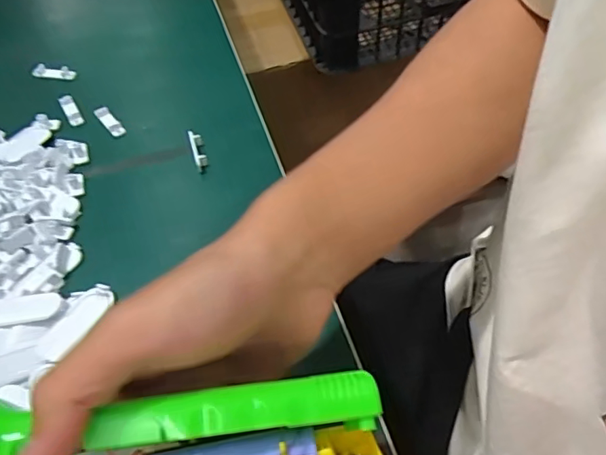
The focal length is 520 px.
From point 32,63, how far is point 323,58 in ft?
1.41

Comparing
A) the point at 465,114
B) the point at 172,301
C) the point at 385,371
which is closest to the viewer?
the point at 172,301

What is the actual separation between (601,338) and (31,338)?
0.29 meters

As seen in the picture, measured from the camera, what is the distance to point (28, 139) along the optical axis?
1.272 ft

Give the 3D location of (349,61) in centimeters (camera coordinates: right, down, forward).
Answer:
(6.8, -24.6, 77.0)

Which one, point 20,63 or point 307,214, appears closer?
point 307,214

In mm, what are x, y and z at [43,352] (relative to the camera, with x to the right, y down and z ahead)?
(-143, 69, 287)

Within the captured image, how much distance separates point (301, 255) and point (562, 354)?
14.4 centimetres

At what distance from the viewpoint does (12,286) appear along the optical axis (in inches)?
12.72

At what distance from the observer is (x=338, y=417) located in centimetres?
18.5

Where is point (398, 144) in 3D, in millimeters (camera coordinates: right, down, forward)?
(45, -39, 244)

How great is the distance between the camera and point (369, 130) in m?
0.25

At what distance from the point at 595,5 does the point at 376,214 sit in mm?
111

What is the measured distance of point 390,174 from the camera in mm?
235

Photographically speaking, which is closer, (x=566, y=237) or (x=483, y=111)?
(x=566, y=237)

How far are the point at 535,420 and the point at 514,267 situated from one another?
3.61 inches

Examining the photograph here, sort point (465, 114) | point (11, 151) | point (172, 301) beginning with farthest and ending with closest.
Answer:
1. point (11, 151)
2. point (465, 114)
3. point (172, 301)

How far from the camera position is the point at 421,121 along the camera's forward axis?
0.25 meters

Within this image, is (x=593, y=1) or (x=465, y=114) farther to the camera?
(x=465, y=114)

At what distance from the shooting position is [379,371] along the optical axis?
42.3 cm

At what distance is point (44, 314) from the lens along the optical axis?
30.0 cm

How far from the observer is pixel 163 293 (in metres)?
0.18

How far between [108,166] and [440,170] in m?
0.25
